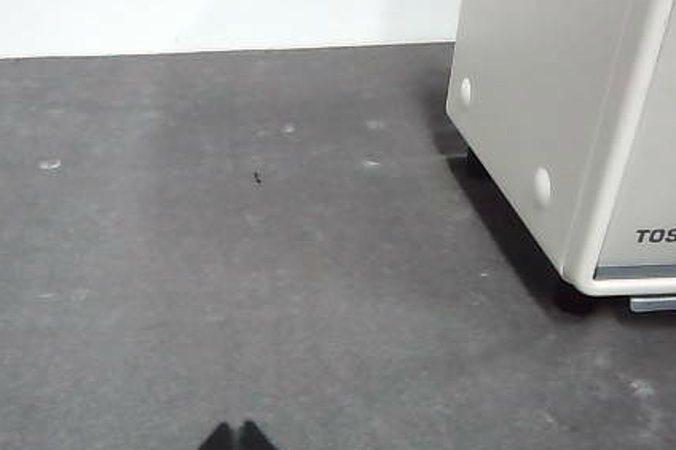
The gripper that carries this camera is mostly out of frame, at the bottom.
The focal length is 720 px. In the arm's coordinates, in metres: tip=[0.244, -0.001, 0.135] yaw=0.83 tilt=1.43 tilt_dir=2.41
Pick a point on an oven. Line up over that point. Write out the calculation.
Oven: pixel (562, 61)
Spot straight below the gripper: below the picture
Offset right in the picture ≈ 0.138 m
Offset up in the picture ≈ 0.220 m
Picture right, in the arm's axes = (cos(yaw), sin(yaw)) = (cos(0.83), sin(0.83)) = (0.675, 0.738)
Picture up, in the arm's axes = (-sin(yaw), cos(yaw)) = (-0.738, 0.675)
Move = offset right * picture right + offset up * picture up = 0.138 * (0.675, 0.738) + 0.220 * (-0.738, 0.675) = (-0.069, 0.250) m
Target = tip + move = (0.244, -0.001) + (-0.069, 0.250) = (0.175, 0.249) m
Length of the move = sqrt((-0.069)^2 + 0.250^2) = 0.259 m
Lined up already (within 0.02 m)? 0.259 >= 0.02, so no
